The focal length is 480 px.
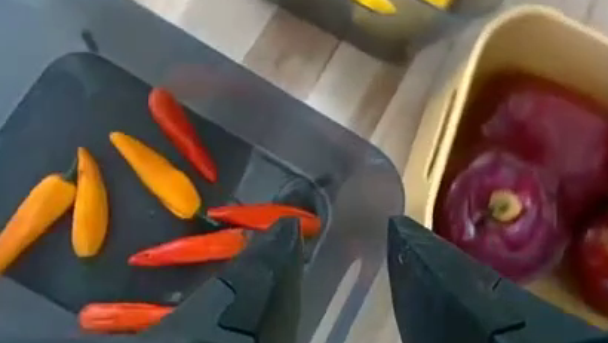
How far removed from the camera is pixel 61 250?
24.5 cm

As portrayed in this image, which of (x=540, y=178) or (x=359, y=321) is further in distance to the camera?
(x=359, y=321)

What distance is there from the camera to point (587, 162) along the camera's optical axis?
0.779 feet

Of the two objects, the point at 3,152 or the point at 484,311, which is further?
the point at 3,152

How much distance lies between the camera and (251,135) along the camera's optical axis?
0.883 feet

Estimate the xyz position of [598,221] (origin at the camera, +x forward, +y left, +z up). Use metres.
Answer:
(0.253, -0.156, -0.027)

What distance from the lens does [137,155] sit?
0.831 feet

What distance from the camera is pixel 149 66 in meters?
0.26

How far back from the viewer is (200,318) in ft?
0.21

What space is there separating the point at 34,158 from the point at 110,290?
79 millimetres

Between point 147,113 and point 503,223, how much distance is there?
188mm

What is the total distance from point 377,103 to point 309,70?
0.150ft

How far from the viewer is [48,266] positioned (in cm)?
24.3

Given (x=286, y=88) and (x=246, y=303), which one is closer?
(x=246, y=303)

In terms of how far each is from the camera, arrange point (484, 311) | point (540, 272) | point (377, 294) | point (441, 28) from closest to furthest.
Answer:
point (484, 311), point (540, 272), point (441, 28), point (377, 294)

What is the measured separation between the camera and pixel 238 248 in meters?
0.25

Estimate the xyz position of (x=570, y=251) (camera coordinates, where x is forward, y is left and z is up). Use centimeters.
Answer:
(26.4, -14.7, -4.4)

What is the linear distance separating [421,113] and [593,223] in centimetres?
11.1

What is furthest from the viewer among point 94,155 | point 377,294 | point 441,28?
point 377,294

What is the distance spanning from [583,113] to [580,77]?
0.02 m

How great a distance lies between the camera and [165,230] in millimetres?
256

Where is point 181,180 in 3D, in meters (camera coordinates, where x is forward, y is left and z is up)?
(0.255, 0.065, -0.005)
